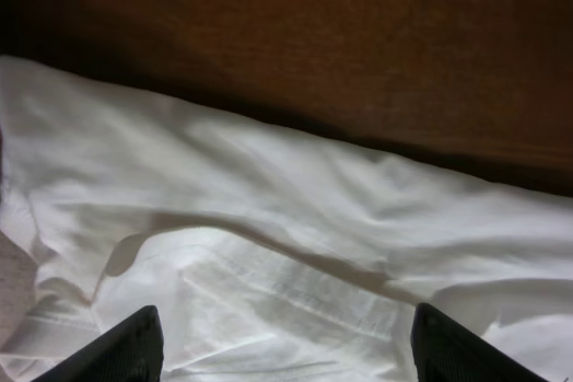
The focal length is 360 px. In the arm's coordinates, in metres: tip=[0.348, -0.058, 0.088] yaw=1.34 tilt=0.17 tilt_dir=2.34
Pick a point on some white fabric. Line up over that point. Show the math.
White fabric: at (306, 233)
Spot straight below the gripper: (272, 213)
Error right in the picture ≈ 0.018 m
Error up in the picture ≈ -0.012 m
Picture right, in the arm's axes = (cos(yaw), sin(yaw)) = (cos(1.34), sin(1.34)) = (0.229, 0.973)
Picture up, in the arm's axes = (-sin(yaw), cos(yaw)) = (-0.973, 0.229)
Move = error right × picture right + error up × picture up = 0.018 × (0.229, 0.973) + (-0.012) × (-0.973, 0.229) = (0.016, 0.015) m
New position = tip + move = (0.348, -0.058) + (0.016, 0.015) = (0.364, -0.043) m
Distance to move = √(0.016² + 0.015²) = 0.022 m
Lined up before moving (within 0.02 m)? 0.022 ≥ 0.02, so no
